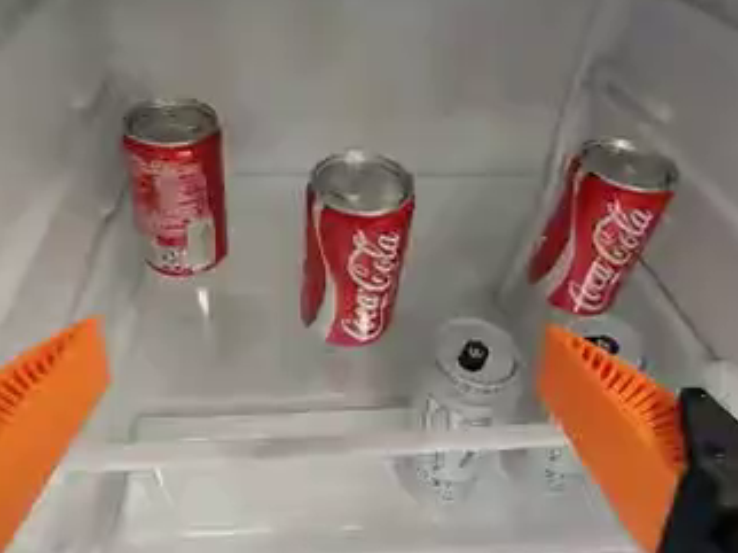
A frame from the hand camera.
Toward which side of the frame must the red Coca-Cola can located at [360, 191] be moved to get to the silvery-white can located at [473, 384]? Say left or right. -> right
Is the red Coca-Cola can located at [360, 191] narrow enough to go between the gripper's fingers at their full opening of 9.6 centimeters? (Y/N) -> Y
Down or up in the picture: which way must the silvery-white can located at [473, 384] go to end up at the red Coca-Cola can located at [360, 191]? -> up
